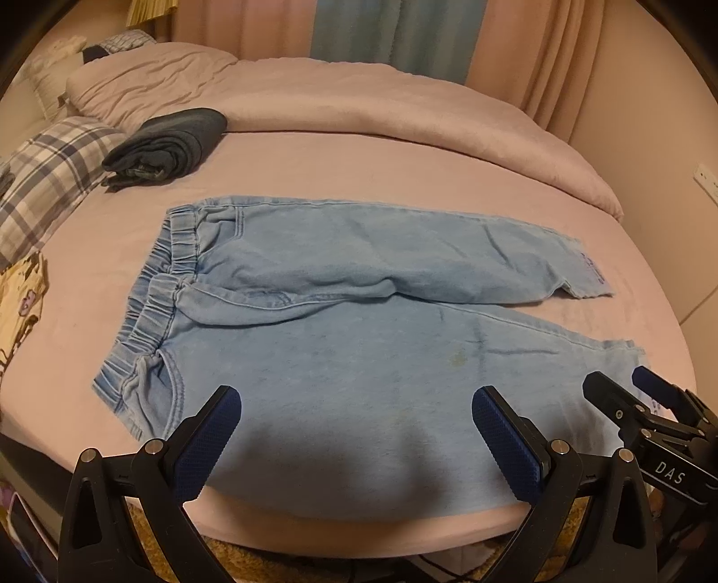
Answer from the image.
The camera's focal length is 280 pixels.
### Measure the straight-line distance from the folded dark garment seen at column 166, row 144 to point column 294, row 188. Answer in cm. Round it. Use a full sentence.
A string stretched from the folded dark garment seen at column 166, row 144 to point column 294, row 188 would measure 25 centimeters.

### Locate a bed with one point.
column 278, row 148

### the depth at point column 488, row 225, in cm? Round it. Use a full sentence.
The distance from the camera to point column 488, row 225 comes out to 36 centimeters.

